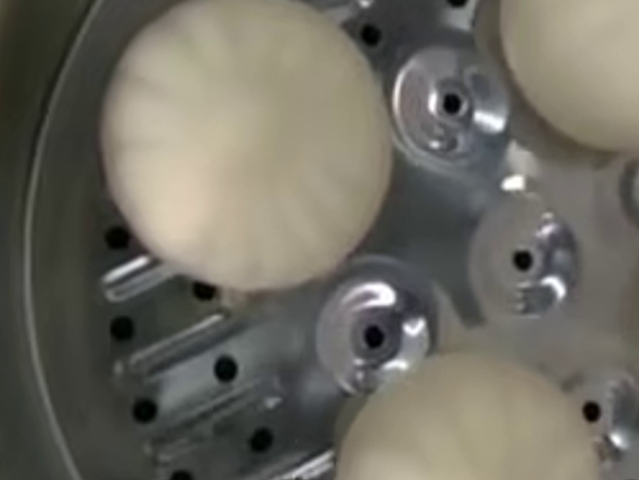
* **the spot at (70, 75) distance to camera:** 9.1 inches
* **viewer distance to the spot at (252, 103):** 8.2 inches
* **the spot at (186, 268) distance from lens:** 8.8 inches
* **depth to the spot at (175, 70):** 8.5 inches
